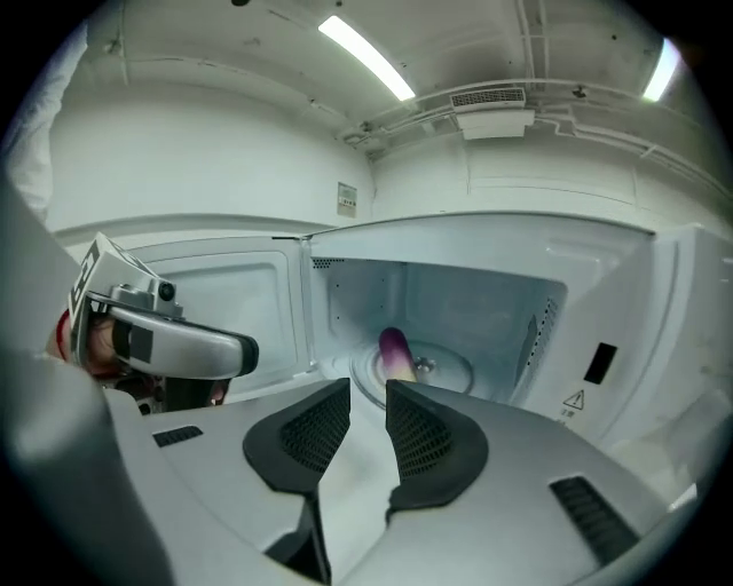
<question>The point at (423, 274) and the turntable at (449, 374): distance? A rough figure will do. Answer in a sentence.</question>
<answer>In the real scene, the point at (423, 274) and the turntable at (449, 374) are separated by 22 centimeters, point to point.</answer>
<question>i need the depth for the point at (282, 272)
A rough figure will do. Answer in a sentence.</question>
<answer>From where the picture was taken, the point at (282, 272) is about 23 centimeters away.</answer>
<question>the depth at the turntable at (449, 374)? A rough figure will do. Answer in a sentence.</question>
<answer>From the lens, the turntable at (449, 374) is about 25 centimeters away.</answer>
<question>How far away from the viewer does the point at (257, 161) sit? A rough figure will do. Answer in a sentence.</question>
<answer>The distance between the lens and the point at (257, 161) is 151 centimeters.</answer>
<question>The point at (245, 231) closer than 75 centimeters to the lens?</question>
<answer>No.</answer>
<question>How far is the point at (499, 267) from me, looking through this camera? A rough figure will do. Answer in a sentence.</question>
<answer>Relative to the camera, the point at (499, 267) sits at a depth of 8 centimeters.</answer>
